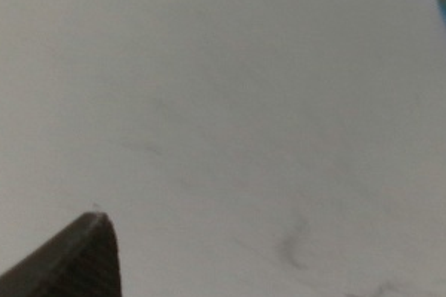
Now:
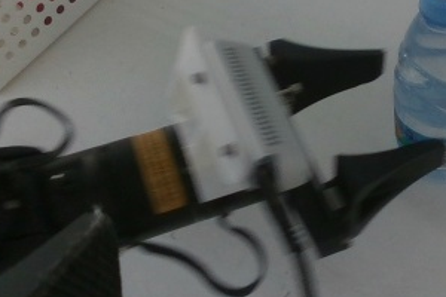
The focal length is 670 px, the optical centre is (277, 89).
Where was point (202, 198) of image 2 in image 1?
moved
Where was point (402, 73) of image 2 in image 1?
out of view
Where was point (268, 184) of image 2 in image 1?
moved
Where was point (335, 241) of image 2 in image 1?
moved
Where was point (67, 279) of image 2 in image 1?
on the gripper
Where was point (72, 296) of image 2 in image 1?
on the gripper
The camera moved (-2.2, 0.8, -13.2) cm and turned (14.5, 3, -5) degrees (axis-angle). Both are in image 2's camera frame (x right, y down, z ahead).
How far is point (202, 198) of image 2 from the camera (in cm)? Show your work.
Same point in image 1: it moved, so can't triangulate
Depth by eye: about 33.2 cm
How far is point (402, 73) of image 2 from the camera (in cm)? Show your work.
Same point in image 1: out of view, so can't triangulate
Depth by eye: about 40.8 cm
